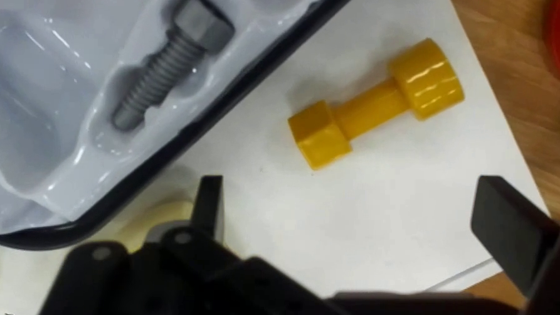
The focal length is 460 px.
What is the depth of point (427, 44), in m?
0.180
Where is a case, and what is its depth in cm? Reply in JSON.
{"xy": [12, 37], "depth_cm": 18.3}
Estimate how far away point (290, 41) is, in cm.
15.8
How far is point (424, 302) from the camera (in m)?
0.095
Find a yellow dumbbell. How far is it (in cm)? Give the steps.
Location: (422, 88)
Opposite edges: (296, 144), (451, 66)
Size in the image = sqrt((451 - 296)^2 + (144 - 66)^2) = 174 px
Actual size ≈ 6.7 cm
Depth = focal length * actual size / size in the image = 460 * 6.7 / 174 = 17.7 cm
